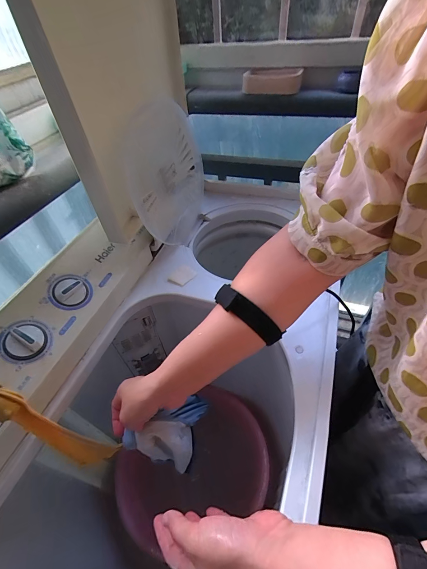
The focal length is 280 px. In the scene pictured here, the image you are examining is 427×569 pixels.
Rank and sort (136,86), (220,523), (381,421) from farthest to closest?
(136,86), (381,421), (220,523)

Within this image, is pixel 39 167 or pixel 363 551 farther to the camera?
pixel 39 167

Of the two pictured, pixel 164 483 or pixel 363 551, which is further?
pixel 164 483

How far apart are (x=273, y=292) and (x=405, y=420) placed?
0.186 meters

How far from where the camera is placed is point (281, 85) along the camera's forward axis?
1.927 feet

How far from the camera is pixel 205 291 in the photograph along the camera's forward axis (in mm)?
495

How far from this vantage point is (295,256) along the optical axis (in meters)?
0.279

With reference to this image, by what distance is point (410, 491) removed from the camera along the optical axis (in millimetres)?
326

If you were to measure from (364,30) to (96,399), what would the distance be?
0.962 meters

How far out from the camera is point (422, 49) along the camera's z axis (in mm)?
155

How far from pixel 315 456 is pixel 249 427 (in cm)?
44.3

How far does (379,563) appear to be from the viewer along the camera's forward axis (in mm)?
192

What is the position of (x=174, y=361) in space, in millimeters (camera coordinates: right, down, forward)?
(-42, 85, 305)

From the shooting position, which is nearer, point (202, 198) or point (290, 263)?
point (290, 263)

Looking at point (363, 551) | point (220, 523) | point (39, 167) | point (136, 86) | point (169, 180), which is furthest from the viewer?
point (136, 86)

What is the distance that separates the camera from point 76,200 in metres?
0.753

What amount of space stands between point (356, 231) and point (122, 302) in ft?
1.239

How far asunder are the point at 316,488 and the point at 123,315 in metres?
0.353

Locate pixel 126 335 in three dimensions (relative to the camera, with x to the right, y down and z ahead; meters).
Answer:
(-0.176, 0.104, 0.566)

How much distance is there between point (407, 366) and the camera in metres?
0.252

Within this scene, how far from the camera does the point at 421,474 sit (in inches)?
12.02

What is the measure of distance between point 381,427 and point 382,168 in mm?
308

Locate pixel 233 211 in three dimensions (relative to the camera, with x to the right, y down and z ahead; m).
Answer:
(0.047, -0.176, 0.669)
